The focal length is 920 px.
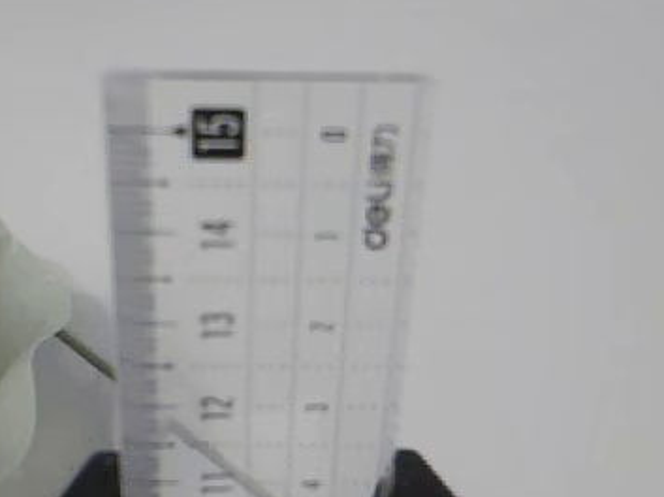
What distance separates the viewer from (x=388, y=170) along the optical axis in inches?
3.53

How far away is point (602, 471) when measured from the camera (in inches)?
13.93

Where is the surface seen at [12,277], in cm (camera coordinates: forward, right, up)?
(35.8, -12.7, -1.1)

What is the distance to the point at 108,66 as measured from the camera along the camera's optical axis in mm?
621

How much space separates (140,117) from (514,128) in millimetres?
499

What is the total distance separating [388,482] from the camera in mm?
105

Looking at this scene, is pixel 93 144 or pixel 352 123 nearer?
pixel 352 123

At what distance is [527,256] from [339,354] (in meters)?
0.377

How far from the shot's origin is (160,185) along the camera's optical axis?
3.42 inches

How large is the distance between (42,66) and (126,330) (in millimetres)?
567

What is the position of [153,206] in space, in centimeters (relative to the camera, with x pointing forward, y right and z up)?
(8.8, -1.7, 0.4)

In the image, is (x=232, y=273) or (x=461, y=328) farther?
(x=461, y=328)

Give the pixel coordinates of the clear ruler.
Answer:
[258,302]

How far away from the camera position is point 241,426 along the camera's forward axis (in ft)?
0.324

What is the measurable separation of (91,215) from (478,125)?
238mm

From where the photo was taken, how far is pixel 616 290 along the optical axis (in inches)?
17.43

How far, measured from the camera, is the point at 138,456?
0.099 m
